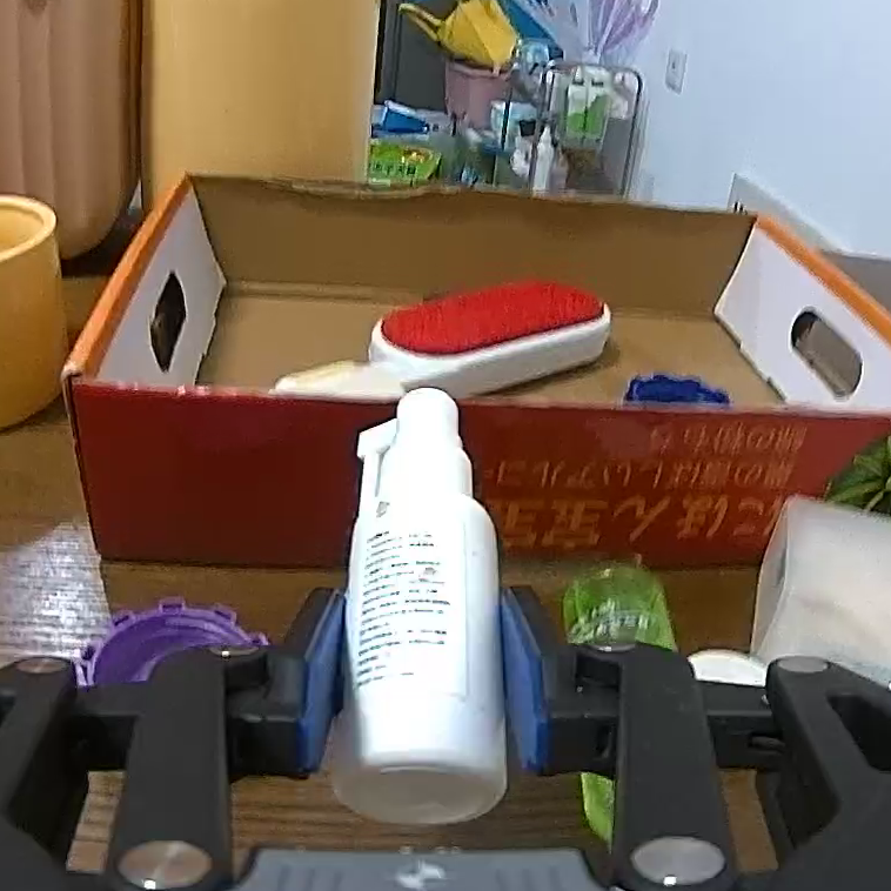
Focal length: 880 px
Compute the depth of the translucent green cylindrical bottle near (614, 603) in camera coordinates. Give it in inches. Approx. 9.7 in.
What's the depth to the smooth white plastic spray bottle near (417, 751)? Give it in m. Approx. 0.114 m.
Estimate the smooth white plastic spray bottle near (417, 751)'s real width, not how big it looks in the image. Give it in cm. Approx. 2.4 cm.
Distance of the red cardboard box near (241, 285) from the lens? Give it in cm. Approx. 47.1 cm.
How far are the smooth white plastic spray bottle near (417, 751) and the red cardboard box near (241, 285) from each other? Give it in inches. Approx. 15.2 in.
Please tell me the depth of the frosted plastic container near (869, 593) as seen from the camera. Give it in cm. Approx. 24.4 cm.
